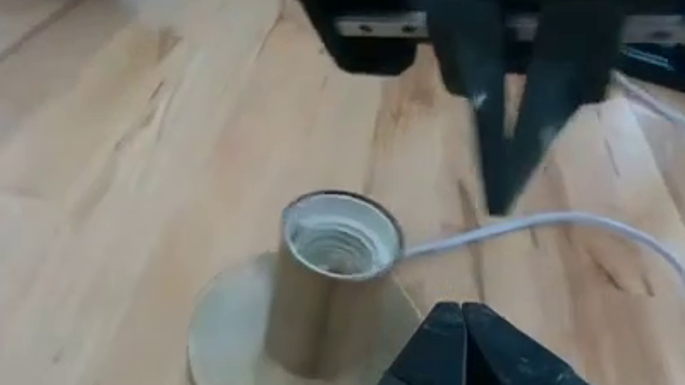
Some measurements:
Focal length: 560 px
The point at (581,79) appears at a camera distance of 208 mm.
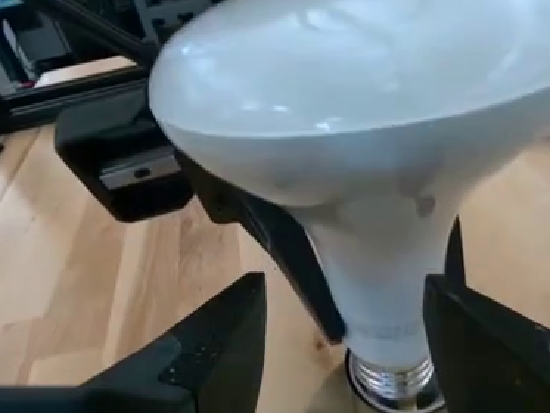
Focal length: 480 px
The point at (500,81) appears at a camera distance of 71 mm.
